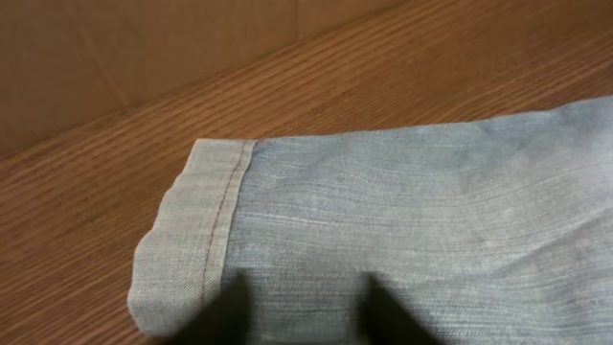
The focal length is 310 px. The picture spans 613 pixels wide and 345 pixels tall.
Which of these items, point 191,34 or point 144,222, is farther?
point 191,34

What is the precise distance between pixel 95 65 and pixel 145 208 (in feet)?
0.31

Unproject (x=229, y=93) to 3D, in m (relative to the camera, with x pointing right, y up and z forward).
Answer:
(-0.059, 0.060, 0.234)

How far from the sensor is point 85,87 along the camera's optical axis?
193mm

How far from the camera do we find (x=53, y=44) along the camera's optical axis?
16.8cm

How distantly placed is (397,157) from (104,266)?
0.549 feet

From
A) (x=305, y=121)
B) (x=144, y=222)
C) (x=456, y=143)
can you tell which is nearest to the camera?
(x=144, y=222)

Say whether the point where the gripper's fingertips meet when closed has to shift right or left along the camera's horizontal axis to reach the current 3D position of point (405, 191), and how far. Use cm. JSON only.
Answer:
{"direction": "right", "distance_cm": 5.3}

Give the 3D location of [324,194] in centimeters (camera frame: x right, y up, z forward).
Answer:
(0.8, -1.0, 15.6)

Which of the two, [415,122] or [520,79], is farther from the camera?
[520,79]

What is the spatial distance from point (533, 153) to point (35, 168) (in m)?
0.30

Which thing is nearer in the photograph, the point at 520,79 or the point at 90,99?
the point at 90,99

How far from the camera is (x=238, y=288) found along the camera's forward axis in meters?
0.08

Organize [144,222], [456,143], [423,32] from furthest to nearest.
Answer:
[423,32] → [456,143] → [144,222]

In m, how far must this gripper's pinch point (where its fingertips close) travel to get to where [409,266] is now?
0.08

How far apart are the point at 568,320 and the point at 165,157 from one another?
22.9 cm

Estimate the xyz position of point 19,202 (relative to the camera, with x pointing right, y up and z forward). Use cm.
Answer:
(-16.9, -1.7, 18.1)

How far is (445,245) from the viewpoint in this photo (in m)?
0.15

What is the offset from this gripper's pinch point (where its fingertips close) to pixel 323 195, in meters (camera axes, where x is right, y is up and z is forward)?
(0.009, 0.022, 0.060)

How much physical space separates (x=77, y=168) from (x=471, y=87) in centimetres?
27.7

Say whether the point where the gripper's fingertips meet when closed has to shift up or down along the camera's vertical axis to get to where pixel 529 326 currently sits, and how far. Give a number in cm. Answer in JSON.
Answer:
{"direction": "down", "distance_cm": 3.4}

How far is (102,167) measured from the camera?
195 millimetres

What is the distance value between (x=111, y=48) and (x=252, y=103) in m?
0.09

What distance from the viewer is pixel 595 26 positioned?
0.903 ft

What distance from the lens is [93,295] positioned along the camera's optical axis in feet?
0.49

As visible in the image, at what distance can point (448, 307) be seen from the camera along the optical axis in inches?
6.02

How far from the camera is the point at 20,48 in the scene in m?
0.16
